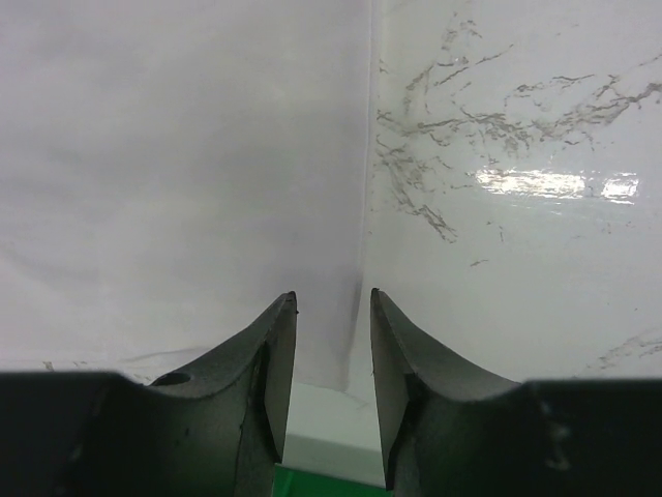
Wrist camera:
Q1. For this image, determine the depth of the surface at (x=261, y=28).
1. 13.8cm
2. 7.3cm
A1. 1. 13.8cm

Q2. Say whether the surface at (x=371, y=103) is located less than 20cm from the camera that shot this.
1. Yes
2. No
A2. 1. Yes

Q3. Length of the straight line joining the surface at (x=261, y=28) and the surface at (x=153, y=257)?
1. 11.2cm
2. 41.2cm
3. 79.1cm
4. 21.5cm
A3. 1. 11.2cm

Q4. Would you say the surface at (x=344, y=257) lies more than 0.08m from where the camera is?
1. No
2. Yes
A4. 2. Yes

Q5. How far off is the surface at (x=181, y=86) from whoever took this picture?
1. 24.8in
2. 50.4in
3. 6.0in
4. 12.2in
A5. 3. 6.0in

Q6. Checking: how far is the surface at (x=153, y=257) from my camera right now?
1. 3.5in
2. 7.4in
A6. 2. 7.4in

